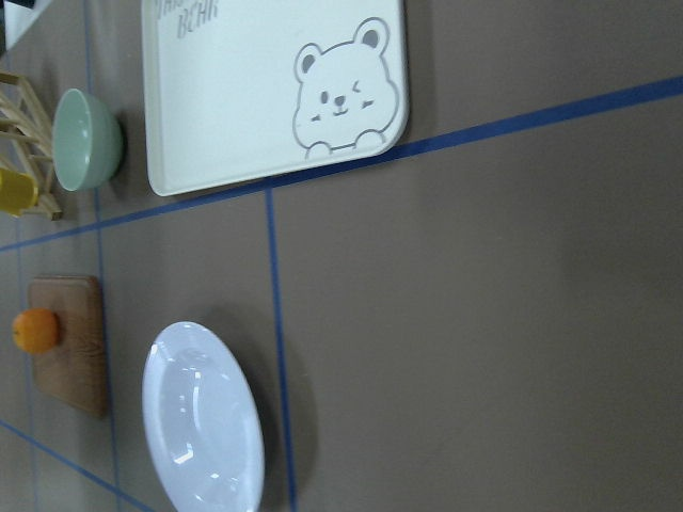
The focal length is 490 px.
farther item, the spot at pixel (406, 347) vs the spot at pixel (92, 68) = the spot at pixel (92, 68)
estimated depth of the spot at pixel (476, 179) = 32.6cm
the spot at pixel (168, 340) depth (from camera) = 51.4cm
